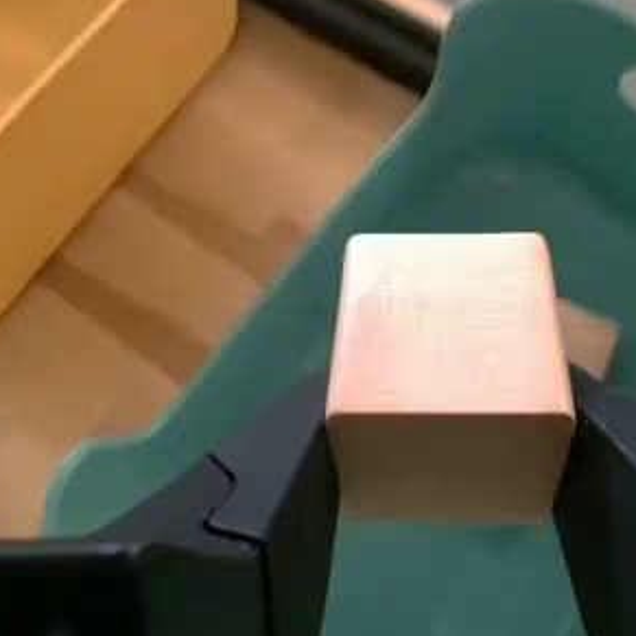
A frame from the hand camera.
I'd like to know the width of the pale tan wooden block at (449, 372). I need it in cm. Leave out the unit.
3.0
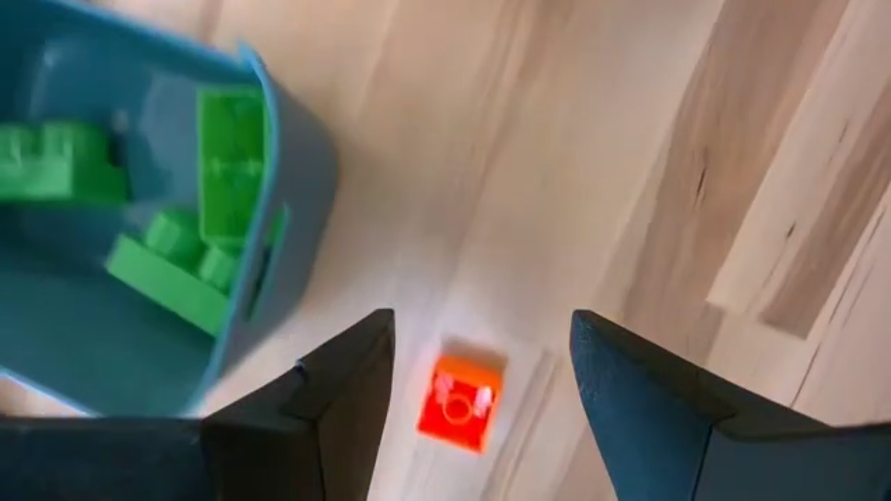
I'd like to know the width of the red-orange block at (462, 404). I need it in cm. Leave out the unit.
3.0
